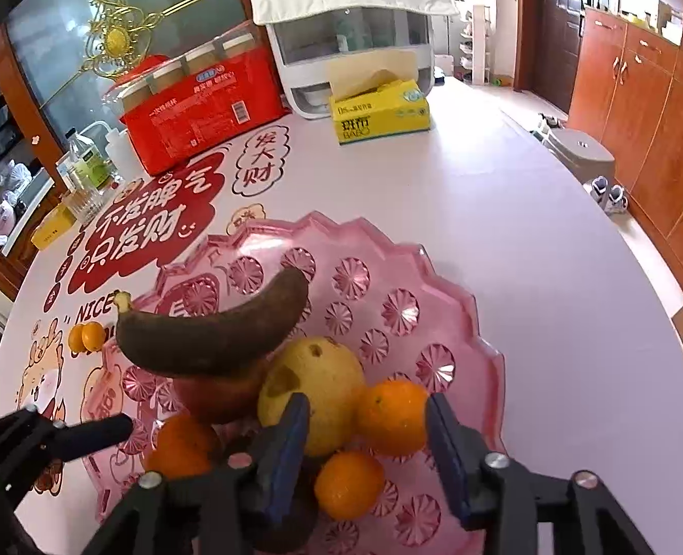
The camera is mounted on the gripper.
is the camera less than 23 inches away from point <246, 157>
Yes
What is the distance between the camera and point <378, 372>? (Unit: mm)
192
